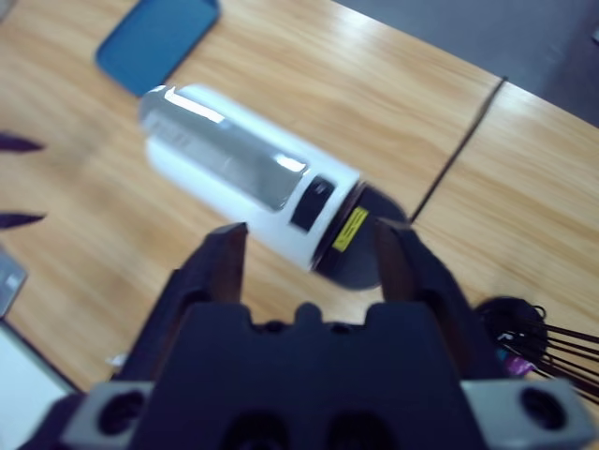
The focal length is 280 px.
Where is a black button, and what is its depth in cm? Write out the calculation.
Pixel: (321, 187)
Edge pixels: (298, 226), (325, 180)
Apparent span = √((325 - 298)² + (226 - 180)²) = 53 px
Actual span ≈ 4.4 cm
Distance = focal length × actual span / apparent span = 280 × 4.4 / 53 = 23.2 cm
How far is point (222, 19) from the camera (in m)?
0.51
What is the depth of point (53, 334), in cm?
47.3
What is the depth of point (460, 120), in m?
0.44
